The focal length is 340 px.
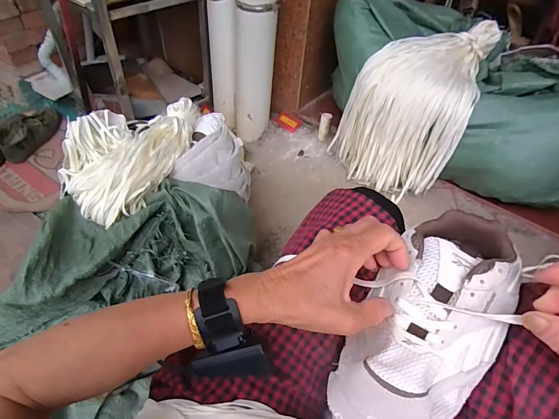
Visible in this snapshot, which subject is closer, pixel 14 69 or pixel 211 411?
pixel 211 411

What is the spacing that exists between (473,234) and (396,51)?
60.7 cm

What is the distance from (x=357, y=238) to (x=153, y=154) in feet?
1.77

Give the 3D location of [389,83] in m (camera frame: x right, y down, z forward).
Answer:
(0.239, -0.278, 0.816)

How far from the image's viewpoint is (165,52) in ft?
4.54

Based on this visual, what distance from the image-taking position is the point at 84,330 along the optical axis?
0.24 meters

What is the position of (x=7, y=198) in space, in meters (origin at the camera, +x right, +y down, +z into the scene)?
(-0.841, -0.034, 0.974)

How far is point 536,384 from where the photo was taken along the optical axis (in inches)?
11.73

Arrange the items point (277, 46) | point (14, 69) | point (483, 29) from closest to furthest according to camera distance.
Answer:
point (483, 29)
point (277, 46)
point (14, 69)

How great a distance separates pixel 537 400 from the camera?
0.29 meters

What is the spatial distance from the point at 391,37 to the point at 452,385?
798 mm

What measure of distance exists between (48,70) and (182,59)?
1.647ft

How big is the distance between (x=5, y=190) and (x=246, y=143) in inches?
30.77

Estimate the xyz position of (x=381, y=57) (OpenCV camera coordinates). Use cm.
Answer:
(22.8, -34.5, 84.5)

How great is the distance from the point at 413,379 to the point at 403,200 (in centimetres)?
70.6

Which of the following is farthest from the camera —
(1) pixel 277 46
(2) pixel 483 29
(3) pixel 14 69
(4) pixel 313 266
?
(3) pixel 14 69

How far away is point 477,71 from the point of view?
88.6cm

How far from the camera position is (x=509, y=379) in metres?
0.30

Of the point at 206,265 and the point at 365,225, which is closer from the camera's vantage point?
the point at 365,225

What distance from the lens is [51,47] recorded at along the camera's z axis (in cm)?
114.3

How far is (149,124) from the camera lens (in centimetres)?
77.9

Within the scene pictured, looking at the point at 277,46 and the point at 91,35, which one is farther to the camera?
the point at 91,35

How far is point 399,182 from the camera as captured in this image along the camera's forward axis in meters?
0.93
